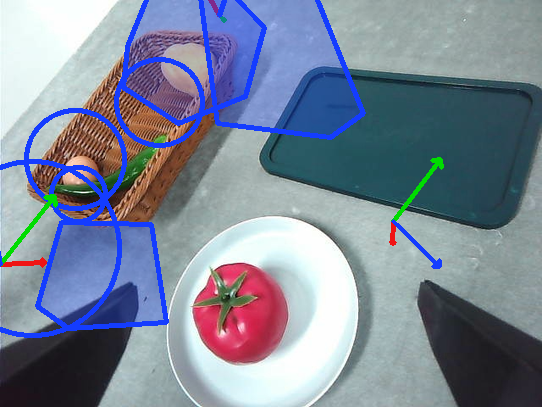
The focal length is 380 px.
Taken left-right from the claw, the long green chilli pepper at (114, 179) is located 19.5cm left.
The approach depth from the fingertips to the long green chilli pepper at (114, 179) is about 33.4cm.
